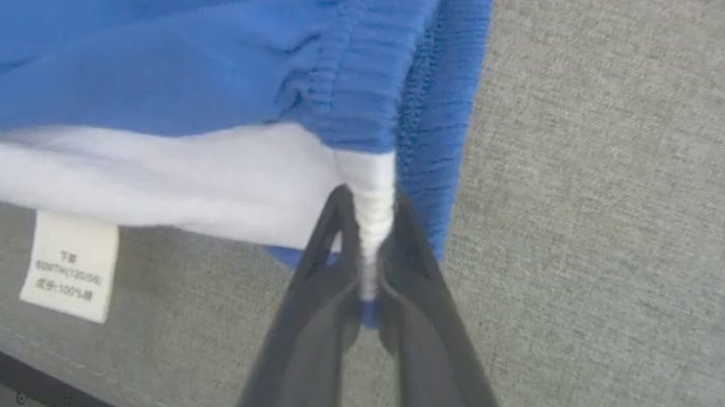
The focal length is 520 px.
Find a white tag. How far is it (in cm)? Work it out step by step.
Position in the image: (69, 266)
Edge pixels: (62, 312), (81, 219)
Apparent size = √((81 − 62)² + (312 − 219)²) = 95 px
Real size ≈ 2.4 cm
Depth = focal length × real size ÷ apparent size = 520 × 2.4 ÷ 95 = 13.1 cm
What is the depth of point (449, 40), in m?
0.134
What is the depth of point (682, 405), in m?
0.126
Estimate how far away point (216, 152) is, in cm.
12.4
